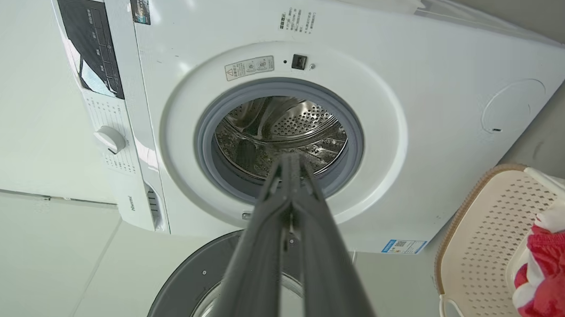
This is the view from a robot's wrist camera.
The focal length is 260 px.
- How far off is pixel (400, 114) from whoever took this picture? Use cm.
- 46.8 cm
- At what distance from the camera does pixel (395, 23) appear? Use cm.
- 36.0 cm
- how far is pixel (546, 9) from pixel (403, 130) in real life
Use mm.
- 377 mm
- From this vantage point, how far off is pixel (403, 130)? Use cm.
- 48.9 cm
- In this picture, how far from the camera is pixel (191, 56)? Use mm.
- 396 mm
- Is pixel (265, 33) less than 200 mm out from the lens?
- No
